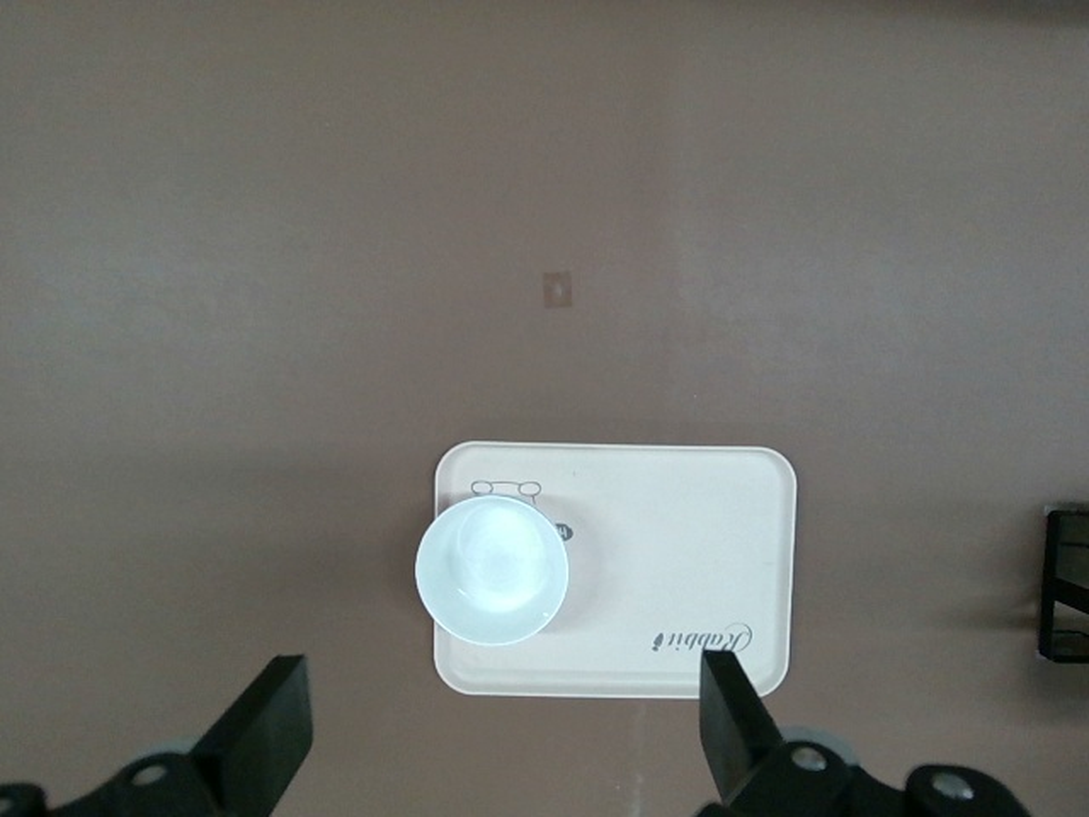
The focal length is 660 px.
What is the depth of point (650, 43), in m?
0.544
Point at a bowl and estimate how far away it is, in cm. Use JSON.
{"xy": [494, 571], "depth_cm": 55.3}
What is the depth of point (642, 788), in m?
0.581
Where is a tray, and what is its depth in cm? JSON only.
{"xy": [681, 545], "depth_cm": 56.7}
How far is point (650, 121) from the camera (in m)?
0.548
